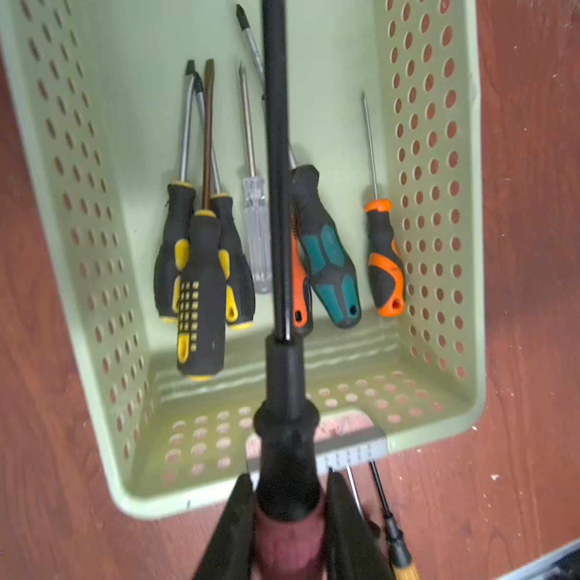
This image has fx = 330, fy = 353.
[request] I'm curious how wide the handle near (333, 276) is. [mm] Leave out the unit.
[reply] 25
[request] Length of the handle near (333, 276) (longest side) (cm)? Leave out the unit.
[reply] 11.0
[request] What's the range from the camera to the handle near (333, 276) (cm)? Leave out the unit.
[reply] 22.4
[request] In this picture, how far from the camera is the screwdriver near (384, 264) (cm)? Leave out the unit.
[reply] 23.9
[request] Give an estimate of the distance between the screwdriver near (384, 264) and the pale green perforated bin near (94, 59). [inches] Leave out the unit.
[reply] 8.9
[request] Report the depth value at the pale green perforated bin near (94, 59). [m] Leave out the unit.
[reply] 0.203
